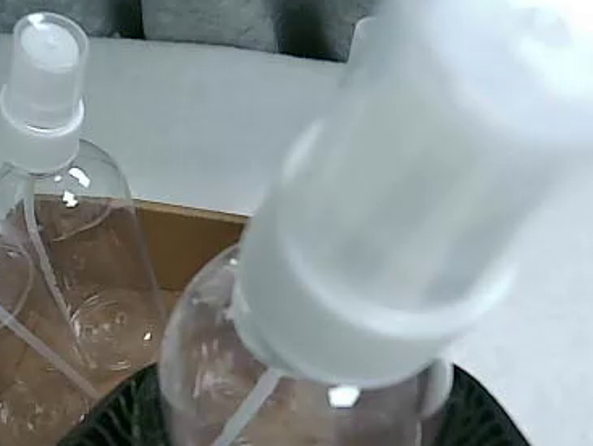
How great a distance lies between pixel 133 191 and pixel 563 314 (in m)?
0.206

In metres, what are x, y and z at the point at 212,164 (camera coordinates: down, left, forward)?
(-0.029, 0.042, 0.367)

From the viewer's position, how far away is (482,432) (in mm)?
106

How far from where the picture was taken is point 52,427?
26.2 centimetres

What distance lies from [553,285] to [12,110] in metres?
0.235

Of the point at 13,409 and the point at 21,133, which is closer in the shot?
the point at 21,133

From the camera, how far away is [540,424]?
27.8cm

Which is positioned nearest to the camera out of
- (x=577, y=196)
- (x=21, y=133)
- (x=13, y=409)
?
(x=21, y=133)

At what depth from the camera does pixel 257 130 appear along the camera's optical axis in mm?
384

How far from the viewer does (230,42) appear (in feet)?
1.368

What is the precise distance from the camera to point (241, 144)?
0.376 metres

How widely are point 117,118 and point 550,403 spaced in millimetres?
255

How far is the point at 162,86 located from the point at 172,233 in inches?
5.79

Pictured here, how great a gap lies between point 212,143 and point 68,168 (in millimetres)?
167

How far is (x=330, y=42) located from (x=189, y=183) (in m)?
0.117

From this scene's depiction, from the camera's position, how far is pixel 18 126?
192 millimetres

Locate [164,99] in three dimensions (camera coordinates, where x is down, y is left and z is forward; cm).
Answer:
(-6.6, 7.1, 39.9)

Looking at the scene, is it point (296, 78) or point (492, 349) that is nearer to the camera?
point (492, 349)

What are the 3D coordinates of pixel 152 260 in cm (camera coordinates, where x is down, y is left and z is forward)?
(1.5, 5.8, 29.5)

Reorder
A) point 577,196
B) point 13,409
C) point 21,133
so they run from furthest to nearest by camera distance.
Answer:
point 577,196 > point 13,409 > point 21,133

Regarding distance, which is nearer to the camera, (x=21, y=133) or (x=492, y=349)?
(x=21, y=133)

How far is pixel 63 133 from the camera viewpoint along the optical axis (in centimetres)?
19.8

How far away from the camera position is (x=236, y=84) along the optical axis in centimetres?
40.6
